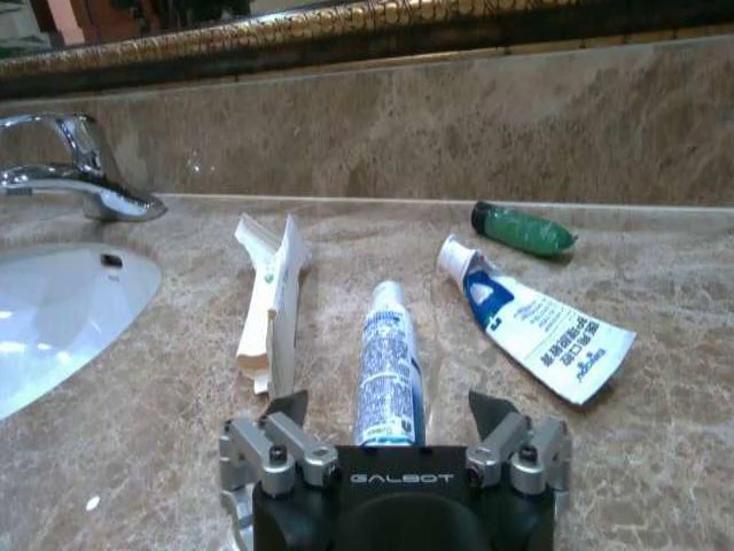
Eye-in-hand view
What's the spatial distance between the blue-and-white tube at (387,365) and pixel (320,126)? Roughly 34.4 cm.
What depth would a depth sensor at the camera report for pixel (313,300)? About 34.2 cm.
The blue-and-white tube at (387,365) further away than pixel (330,273)? Reply YES or NO. NO
I need the actual distance from pixel (330,273) to pixel (273,269), not the on-screen one. About 7.6 cm.
Tell me if pixel (320,126) is beyond 33 cm from the camera. Reply YES or NO. YES
the depth at pixel (13,506)? About 22.0 cm from the camera.
